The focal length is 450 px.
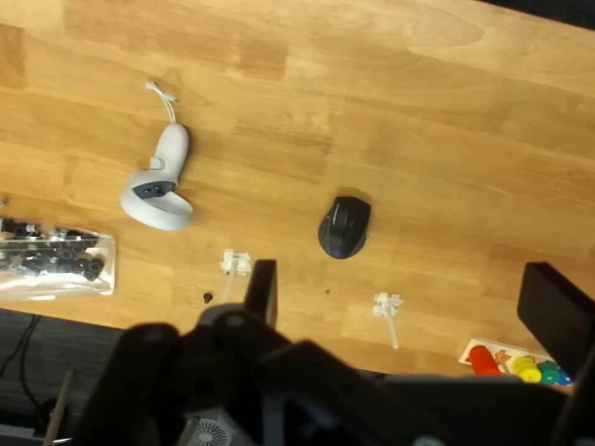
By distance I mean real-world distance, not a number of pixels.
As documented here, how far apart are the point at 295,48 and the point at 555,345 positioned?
0.51 m

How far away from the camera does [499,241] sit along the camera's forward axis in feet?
2.23

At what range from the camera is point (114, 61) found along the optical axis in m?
0.58

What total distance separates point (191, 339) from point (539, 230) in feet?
2.21

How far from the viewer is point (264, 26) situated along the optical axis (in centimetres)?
55.6

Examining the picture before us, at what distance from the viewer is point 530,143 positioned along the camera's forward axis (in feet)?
2.00

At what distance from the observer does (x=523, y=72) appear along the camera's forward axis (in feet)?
1.86

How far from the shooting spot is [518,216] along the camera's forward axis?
65.8 cm

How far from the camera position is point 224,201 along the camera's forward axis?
26.26 inches

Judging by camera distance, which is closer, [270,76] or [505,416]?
[505,416]

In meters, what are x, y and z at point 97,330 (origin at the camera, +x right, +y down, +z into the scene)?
(-0.812, 0.438, 1.873)

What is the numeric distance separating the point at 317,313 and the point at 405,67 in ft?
1.33

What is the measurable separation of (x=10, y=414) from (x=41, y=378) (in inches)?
11.21

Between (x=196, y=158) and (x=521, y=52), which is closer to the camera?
(x=521, y=52)

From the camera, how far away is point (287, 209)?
0.67 m

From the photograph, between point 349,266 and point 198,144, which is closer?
point 198,144

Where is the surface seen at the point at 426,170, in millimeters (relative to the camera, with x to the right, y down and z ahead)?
(181, -73, 632)

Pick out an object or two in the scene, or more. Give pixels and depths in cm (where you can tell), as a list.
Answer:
- coloured peg toy [484, 361]: 75.6 cm
- white controller [163, 198]
